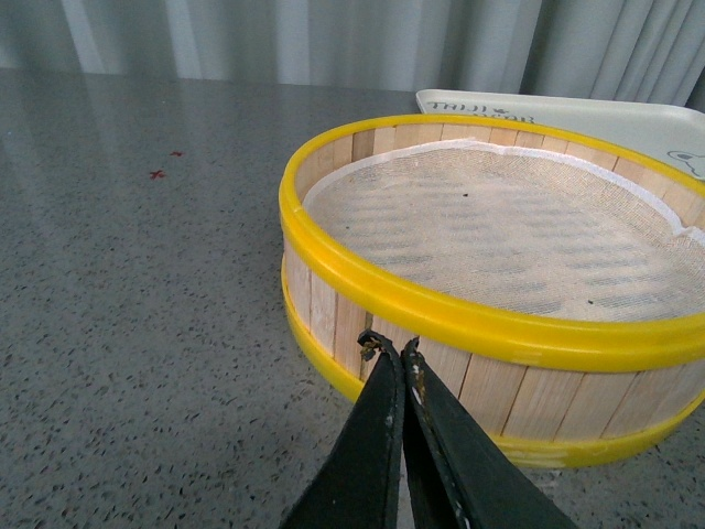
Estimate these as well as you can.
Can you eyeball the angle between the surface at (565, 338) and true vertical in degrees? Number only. 26
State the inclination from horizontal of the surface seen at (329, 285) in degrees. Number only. 82
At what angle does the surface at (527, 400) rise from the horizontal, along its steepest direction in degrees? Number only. 89
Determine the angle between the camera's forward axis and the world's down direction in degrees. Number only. 56
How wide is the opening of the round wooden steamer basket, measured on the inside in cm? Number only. 21.6
